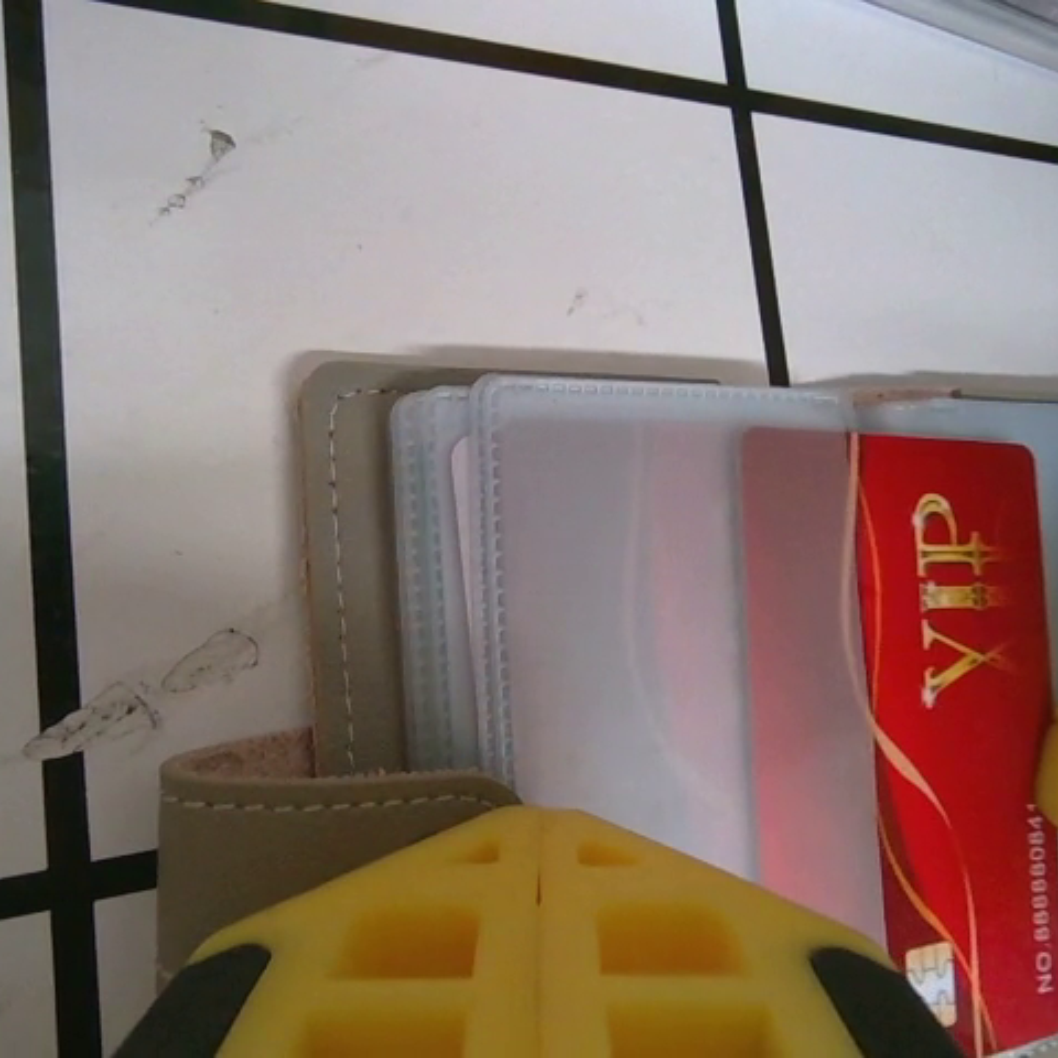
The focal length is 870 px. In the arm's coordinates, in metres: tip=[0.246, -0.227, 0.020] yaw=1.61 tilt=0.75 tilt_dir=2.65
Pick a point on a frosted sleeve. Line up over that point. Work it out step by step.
Frosted sleeve: pixel (620, 620)
Going straight down, the gripper lands at: (492, 832)
Gap right in the picture ≈ 0.011 m
Gap up in the picture ≈ 0.026 m
Picture right, in the arm's axes = (cos(yaw), sin(yaw)) = (cos(1.61), sin(1.61)) = (-0.039, 0.999)
Picture up, in the arm's axes = (-sin(yaw), cos(yaw)) = (-0.999, -0.039)
Move = gap right × picture right + gap up × picture up = 0.011 × (-0.039, 0.999) + 0.026 × (-0.999, -0.039) = (-0.026, 0.010) m
New position = tip + move = (0.246, -0.227) + (-0.026, 0.010) = (0.220, -0.217) m
Length of the move = √((-0.026)² + 0.010²) = 0.028 m
Lined up before moving (within 0.02 m)? 0.028 ≥ 0.02, so no
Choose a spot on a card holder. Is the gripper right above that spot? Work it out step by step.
Card holder: pixel (344, 574)
Going straight down, the gripper lands at: (492, 832)
Gap right in the picture ≈ -0.020 m
Gap up in the picture ≈ 0.030 m
Picture right, in the arm's axes = (cos(yaw), sin(yaw)) = (cos(1.61), sin(1.61)) = (-0.039, 0.999)
Picture up, in the arm's axes = (-sin(yaw), cos(yaw)) = (-0.999, -0.039)
Move = gap right × picture right + gap up × picture up = -0.020 × (-0.039, 0.999) + 0.030 × (-0.999, -0.039) = (-0.029, -0.021) m
New position = tip + move = (0.246, -0.227) + (-0.029, -0.021) = (0.217, -0.248) m
Length of the move = √((-0.029)² + (-0.021)²) = 0.036 m
Lined up (within 0.02 m)? 0.036 ≥ 0.02, so no
